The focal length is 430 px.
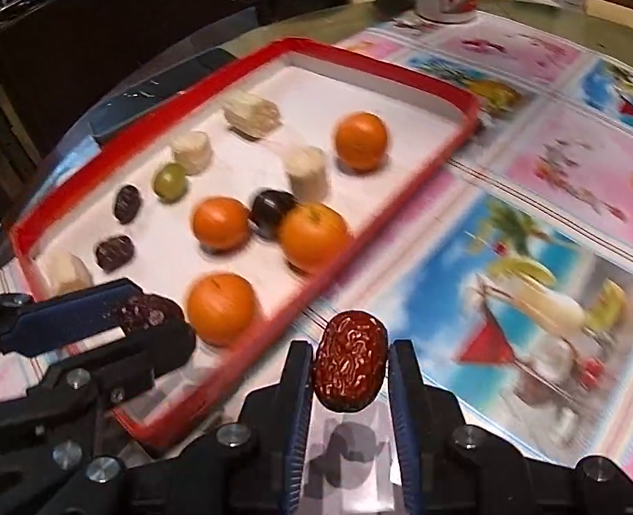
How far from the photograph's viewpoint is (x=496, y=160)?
274 millimetres

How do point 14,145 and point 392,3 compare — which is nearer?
point 392,3

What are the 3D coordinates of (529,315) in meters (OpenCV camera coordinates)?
(0.109, 0.031, 0.201)

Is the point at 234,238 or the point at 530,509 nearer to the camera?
the point at 530,509

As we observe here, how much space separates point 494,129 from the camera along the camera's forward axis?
0.973 ft

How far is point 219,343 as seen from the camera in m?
0.199

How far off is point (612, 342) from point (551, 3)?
555 millimetres

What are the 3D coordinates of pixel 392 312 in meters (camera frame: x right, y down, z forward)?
(0.038, 0.028, 0.216)

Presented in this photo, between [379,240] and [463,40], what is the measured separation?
0.974ft

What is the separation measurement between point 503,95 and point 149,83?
0.347 meters

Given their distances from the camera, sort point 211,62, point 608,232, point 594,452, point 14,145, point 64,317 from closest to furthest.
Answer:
point 64,317 < point 594,452 < point 608,232 < point 211,62 < point 14,145

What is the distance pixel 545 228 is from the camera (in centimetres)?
23.3

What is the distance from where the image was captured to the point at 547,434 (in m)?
0.162

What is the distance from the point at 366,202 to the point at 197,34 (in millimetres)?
511

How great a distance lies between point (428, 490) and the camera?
0.067 metres

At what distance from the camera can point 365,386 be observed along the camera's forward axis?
0.109 metres

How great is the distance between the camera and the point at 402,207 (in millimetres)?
246

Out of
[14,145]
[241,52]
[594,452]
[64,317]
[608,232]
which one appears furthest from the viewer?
[14,145]

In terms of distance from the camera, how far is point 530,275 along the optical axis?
0.706 ft

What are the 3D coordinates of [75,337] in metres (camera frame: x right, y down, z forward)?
(-0.087, 0.029, 0.136)

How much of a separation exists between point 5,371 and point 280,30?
456 mm

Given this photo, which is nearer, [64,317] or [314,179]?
[64,317]

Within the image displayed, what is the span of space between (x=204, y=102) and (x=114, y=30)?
101.4 centimetres
